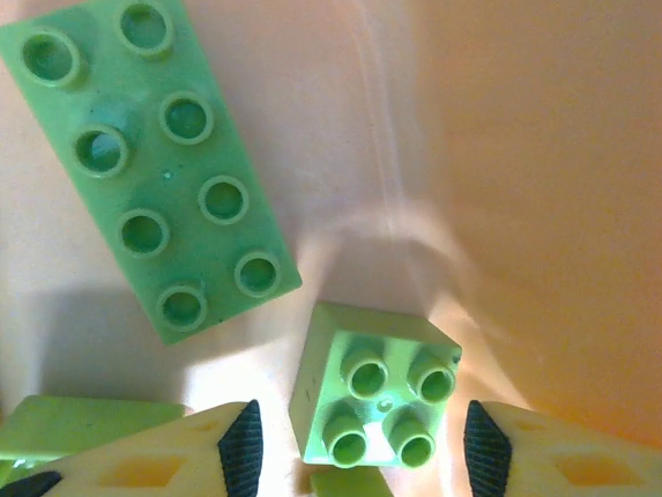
Say how far the tool tip is from the long green brick at pixel (148, 160). (Unit: mm)
Answer: My estimate: 66mm.
What's the fingertip-to-target distance if the target is the small green brick at pixel (373, 397) (mm)?
Answer: I estimate 6mm.
